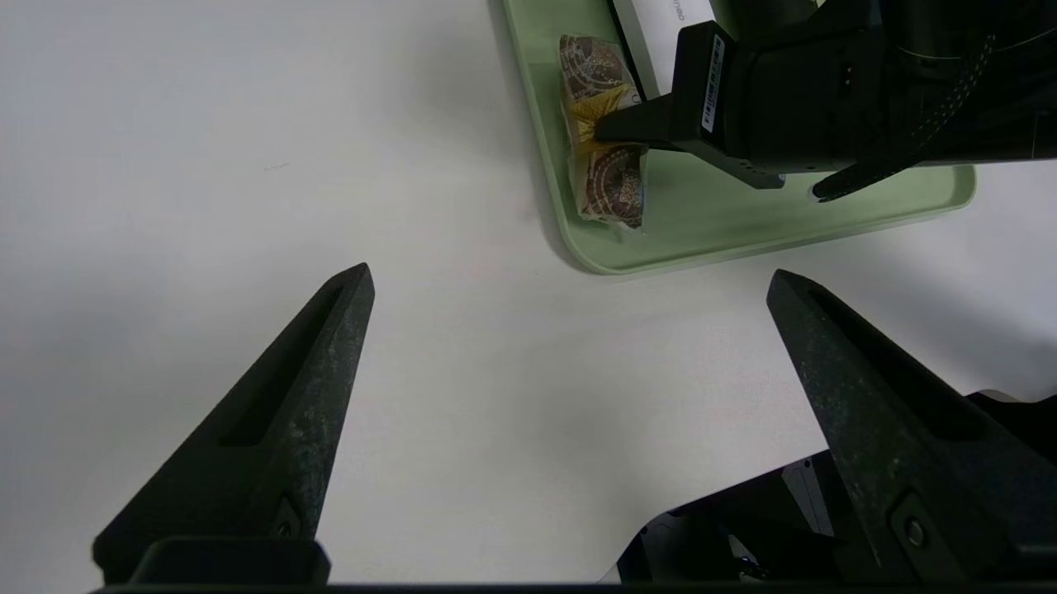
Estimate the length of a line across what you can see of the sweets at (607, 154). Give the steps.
Actual size: about 11.5 cm
Endpoints: (594, 36), (615, 224)
Size in the image = sqrt((615 - 594)^2 + (224 - 36)^2) = 189 px
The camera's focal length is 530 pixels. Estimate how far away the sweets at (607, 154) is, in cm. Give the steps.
Distance from the camera = focal length * actual size / size in the image = 530 * 11.5 / 189 = 32.2 cm
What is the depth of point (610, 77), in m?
0.311
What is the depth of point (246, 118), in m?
0.278
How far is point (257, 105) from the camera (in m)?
0.281
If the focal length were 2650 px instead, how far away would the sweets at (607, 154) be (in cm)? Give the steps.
Distance from the camera = focal length * actual size / size in the image = 2650 * 11.5 / 189 = 161.2 cm
